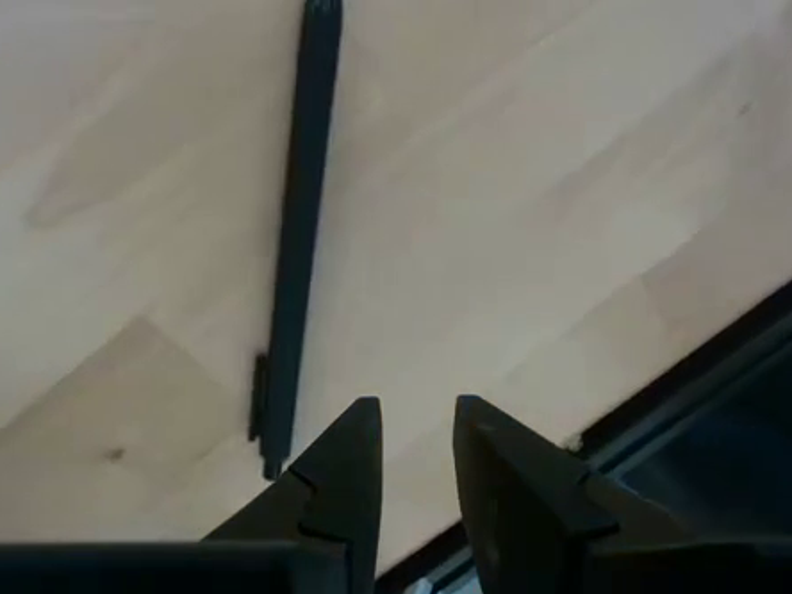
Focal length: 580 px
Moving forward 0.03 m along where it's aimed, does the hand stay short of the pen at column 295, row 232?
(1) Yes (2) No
1
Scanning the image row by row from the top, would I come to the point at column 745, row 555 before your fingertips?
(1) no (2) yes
1
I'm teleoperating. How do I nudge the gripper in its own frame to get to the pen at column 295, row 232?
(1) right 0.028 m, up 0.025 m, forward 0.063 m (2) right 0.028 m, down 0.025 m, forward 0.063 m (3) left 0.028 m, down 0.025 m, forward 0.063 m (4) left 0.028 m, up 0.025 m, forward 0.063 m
4
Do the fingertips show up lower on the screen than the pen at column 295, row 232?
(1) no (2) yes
2
